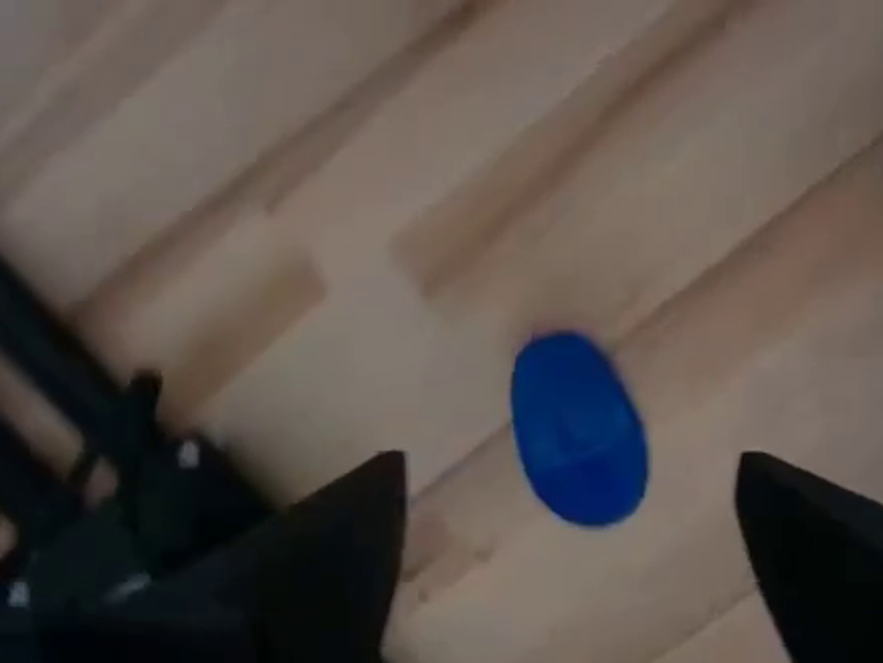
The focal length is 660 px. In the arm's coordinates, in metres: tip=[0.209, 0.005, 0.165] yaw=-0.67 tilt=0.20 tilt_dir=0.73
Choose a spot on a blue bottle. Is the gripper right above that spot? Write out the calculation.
Blue bottle: at (578, 429)
Where the gripper would land: (530, 352)
Gap right in the picture ≈ 0.011 m
Gap up in the picture ≈ -0.014 m
Picture right, in the arm's axes = (cos(yaw), sin(yaw)) = (cos(-0.67), sin(-0.67)) = (0.784, -0.621)
Picture up, in the arm's axes = (-sin(yaw), cos(yaw)) = (0.621, 0.784)
Move = gap right × picture right + gap up × picture up = 0.011 × (0.784, -0.621) + (-0.014) × (0.621, 0.784) = (0.000, -0.018) m
Goal = tip + move = (0.209, 0.005) + (0.000, -0.018) = (0.209, -0.013) m
Length of the move = √(0.000² + (-0.018)²) = 0.018 m
Lined up (within 0.02 m)? 0.018 < 0.02, so yes
